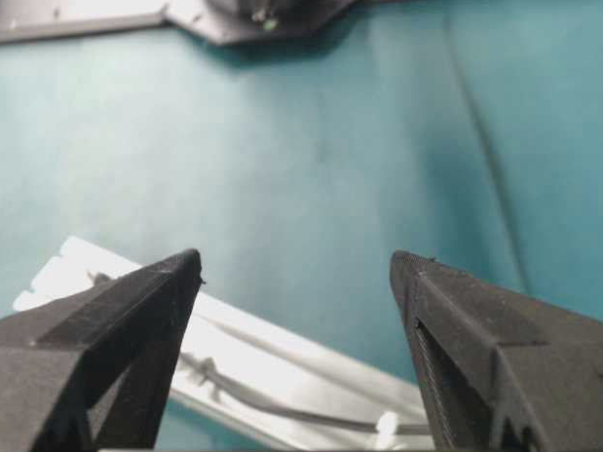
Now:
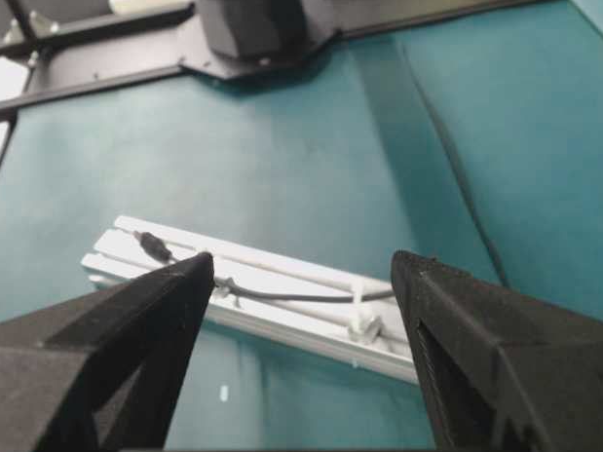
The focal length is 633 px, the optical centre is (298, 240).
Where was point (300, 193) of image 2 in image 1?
[304, 223]
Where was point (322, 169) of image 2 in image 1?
[335, 190]
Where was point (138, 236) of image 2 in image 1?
[91, 276]
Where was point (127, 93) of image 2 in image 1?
[92, 45]
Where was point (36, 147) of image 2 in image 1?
out of view
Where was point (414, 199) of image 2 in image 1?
[452, 251]
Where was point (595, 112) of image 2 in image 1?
out of view
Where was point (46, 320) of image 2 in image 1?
on the gripper
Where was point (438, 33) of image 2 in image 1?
[489, 7]
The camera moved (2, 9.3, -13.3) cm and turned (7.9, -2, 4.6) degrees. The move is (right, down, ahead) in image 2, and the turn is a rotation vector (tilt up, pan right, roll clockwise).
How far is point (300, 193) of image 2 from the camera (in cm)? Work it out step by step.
Same point in image 1: (304, 223)
Lens distortion: small
Without the rotation = (304, 223) rotated by (-7.9, 2, -4.6) degrees = (328, 309)
Parallax in y = 309 - 193 = 116 px
Pixels from centre = 309 - 240 = 69 px
Depth = (focal length × move down - pixels from centre × move ahead) / parallax = (633 × 9.3 - 69 × (-13.3)) / 116 = (5886.9 - (-917.7)) / 116 = 6804.6 / 116 = 58.7 cm
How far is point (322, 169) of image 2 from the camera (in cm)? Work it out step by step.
Same point in image 1: (335, 190)
Lens distortion: small
Without the rotation = (335, 190) rotated by (-7.9, 2, -4.6) degrees = (357, 274)
Parallax in y = 274 - 169 = 105 px
Pixels from centre = 274 - 240 = 34 px
Depth = (focal length × move down - pixels from centre × move ahead) / parallax = (633 × 9.3 - 34 × (-13.3)) / 105 = (5886.9 - (-452.2)) / 105 = 6339.1 / 105 = 60.4 cm
